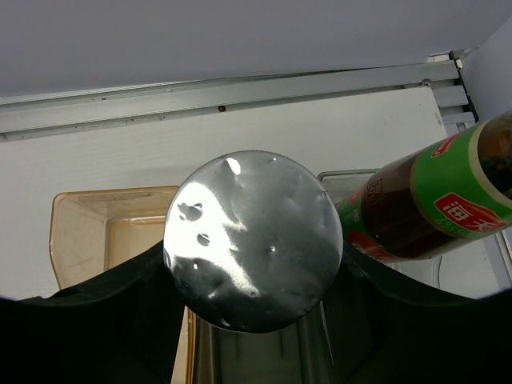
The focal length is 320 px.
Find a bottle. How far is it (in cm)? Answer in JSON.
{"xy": [440, 199], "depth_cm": 11.4}
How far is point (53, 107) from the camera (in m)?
0.285
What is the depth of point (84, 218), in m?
0.210
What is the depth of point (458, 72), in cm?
31.6
